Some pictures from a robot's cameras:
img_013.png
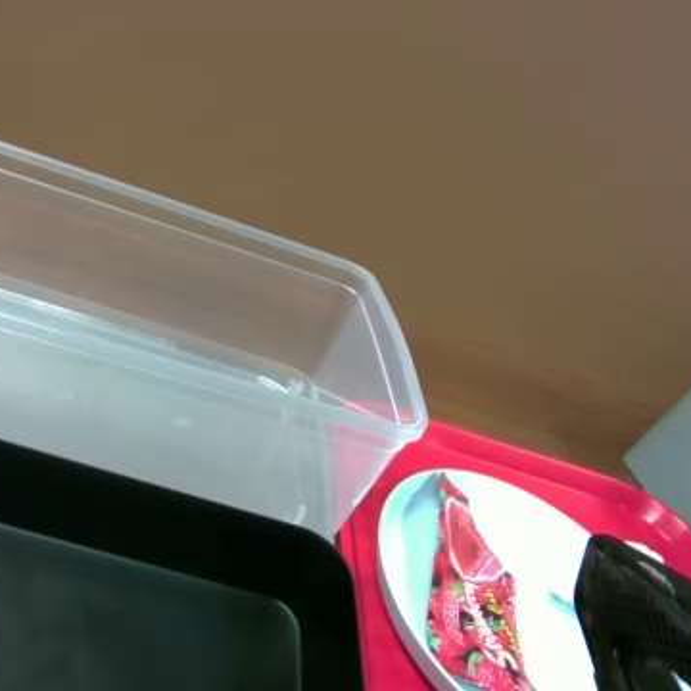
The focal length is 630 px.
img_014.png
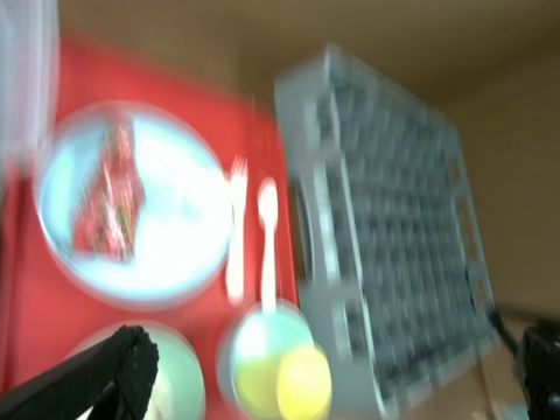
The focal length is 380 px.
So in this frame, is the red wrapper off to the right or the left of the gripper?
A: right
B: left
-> B: left
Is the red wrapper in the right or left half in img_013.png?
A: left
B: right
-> B: right
